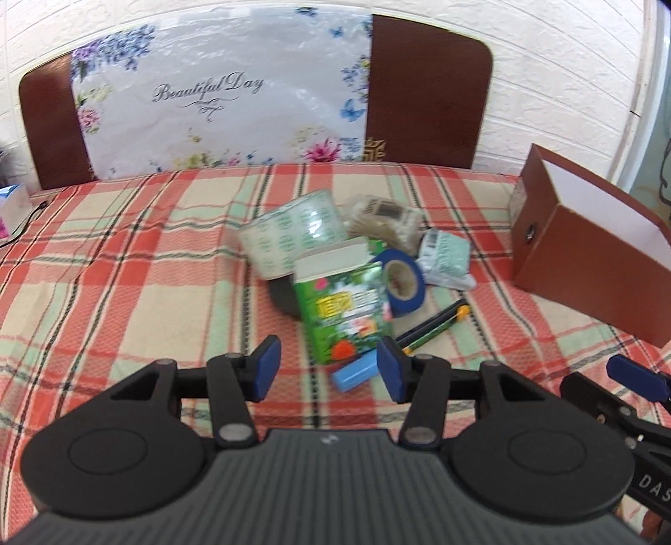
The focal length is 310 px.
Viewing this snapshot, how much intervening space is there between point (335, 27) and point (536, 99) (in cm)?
37.9

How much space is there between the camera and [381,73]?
0.374 m

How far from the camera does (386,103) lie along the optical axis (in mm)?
405

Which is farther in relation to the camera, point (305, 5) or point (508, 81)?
point (508, 81)

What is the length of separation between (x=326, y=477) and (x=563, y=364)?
0.888ft

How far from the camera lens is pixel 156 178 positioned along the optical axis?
40.3 cm

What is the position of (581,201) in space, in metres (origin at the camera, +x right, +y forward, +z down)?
(0.354, 0.323, -0.097)

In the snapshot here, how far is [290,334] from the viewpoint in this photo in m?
0.232

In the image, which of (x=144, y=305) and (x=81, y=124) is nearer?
(x=144, y=305)

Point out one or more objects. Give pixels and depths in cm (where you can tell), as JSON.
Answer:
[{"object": "teal packet", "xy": [445, 256], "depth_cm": 27.0}, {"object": "black-and-yellow marker", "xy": [436, 327], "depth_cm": 22.9}, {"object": "clear patterned tape roll", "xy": [294, 239]}, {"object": "bead bag", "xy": [384, 222], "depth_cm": 29.8}, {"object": "blue tape roll", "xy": [403, 281], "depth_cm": 24.9}, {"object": "brown box", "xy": [587, 268], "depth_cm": 22.2}]

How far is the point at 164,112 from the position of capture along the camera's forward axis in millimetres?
371

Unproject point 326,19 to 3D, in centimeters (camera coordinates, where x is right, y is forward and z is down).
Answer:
(0.0, 31.7, -33.2)

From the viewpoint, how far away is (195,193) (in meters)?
0.364

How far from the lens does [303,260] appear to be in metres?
0.206

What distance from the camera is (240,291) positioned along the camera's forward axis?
255 mm

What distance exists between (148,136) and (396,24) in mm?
397

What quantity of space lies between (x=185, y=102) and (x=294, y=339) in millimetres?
367

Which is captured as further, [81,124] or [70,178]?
[70,178]
